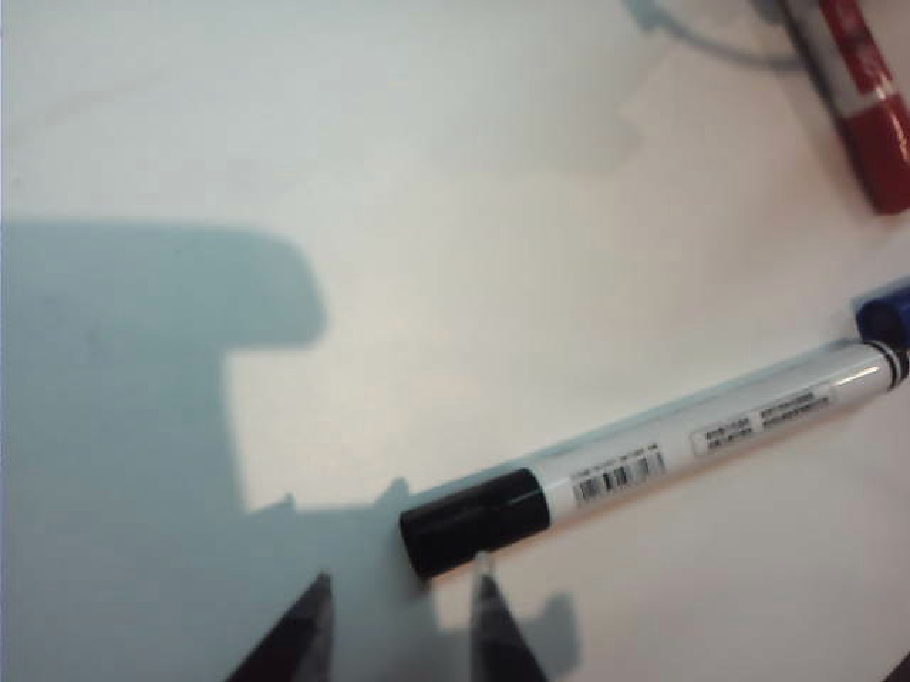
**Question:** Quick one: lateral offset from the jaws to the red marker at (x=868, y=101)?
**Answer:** 12.2cm right

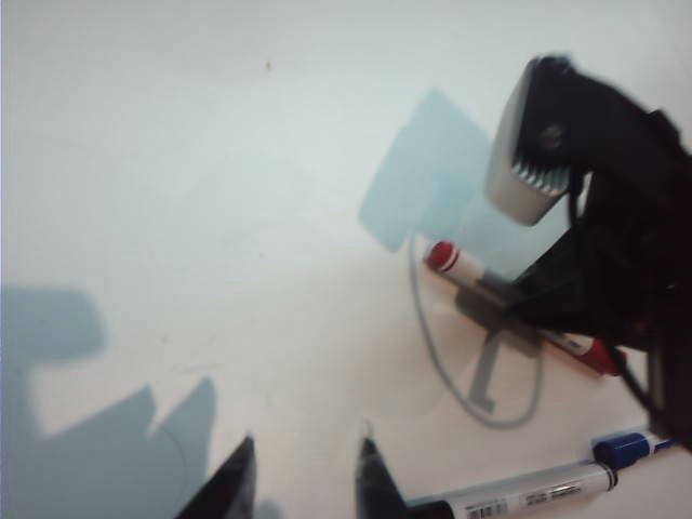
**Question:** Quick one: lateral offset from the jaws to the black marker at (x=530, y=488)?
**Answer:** 9.5cm right

